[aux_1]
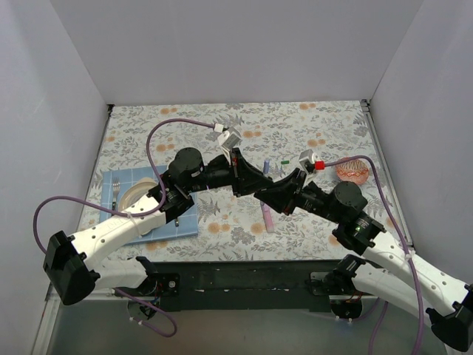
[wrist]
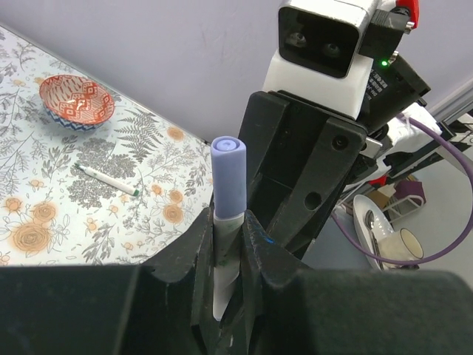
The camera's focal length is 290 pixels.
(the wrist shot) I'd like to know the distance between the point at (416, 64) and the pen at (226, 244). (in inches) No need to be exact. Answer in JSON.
{"answer_in": 25}

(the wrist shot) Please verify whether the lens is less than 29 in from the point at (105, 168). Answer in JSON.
{"answer": true}

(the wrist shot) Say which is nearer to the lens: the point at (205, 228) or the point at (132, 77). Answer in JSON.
{"answer": "point at (205, 228)"}

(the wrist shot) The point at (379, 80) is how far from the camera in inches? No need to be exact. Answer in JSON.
{"answer_in": 8}

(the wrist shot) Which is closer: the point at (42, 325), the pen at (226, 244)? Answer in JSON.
{"answer": "point at (42, 325)"}

